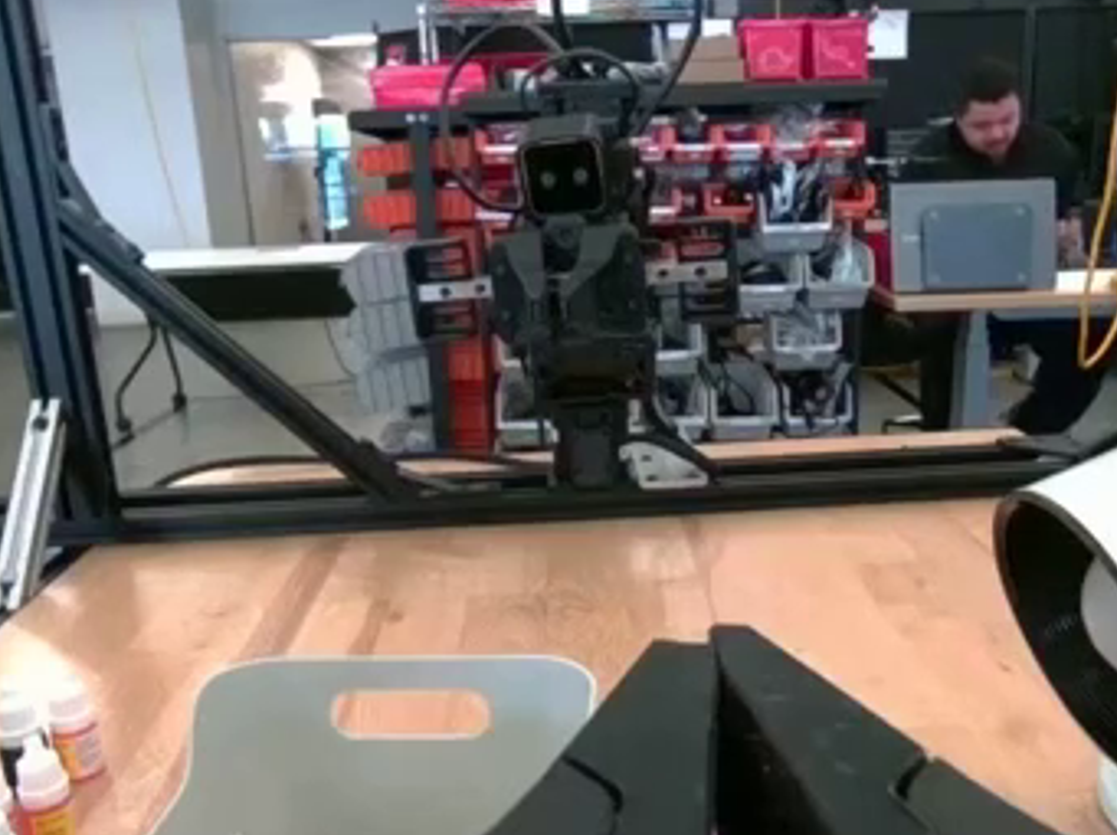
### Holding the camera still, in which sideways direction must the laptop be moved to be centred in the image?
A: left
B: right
A

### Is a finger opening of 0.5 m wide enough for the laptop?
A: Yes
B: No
A

